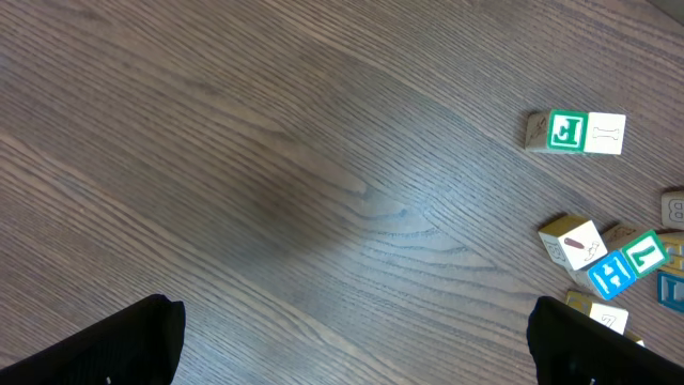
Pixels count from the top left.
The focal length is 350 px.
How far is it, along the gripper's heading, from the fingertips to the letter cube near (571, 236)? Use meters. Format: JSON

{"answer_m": 0.157}

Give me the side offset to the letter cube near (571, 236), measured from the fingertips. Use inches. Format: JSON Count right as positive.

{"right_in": 7.0}

